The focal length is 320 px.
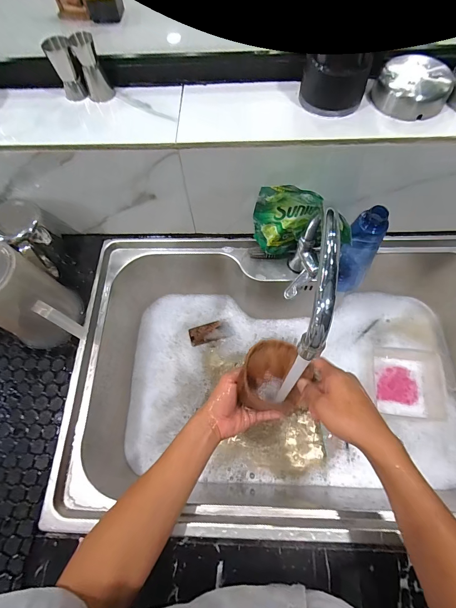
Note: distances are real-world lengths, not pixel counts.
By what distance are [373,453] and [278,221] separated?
0.359 metres

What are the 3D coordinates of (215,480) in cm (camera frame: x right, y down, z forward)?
(-2.5, 34.8, 62.2)

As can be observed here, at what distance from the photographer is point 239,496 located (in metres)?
0.612

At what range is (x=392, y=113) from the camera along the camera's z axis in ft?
1.488

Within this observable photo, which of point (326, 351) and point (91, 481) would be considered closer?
point (91, 481)

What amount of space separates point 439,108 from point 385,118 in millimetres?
73

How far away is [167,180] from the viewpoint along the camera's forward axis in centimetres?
50.7

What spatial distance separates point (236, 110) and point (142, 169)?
0.170m

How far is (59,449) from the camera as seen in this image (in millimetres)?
481

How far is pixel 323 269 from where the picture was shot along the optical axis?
29.5 cm

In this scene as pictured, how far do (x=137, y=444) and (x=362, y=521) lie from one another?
0.432 meters

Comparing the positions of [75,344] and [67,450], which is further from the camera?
[75,344]

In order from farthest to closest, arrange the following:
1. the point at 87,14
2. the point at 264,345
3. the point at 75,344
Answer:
the point at 87,14 > the point at 75,344 > the point at 264,345

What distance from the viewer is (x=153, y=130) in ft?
1.521

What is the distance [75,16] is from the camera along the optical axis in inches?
64.65

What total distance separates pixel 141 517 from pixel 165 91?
0.601m

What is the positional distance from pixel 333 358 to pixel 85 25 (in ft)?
7.021

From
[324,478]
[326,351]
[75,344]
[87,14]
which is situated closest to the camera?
[75,344]

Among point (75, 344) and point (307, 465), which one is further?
point (307, 465)

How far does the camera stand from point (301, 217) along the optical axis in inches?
19.72

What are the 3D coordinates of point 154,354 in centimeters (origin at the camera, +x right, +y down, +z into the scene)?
(-16.9, 11.7, 72.2)

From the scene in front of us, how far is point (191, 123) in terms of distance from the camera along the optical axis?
46.4 centimetres

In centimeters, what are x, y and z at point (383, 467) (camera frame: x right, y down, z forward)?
(17.0, 17.8, 34.5)
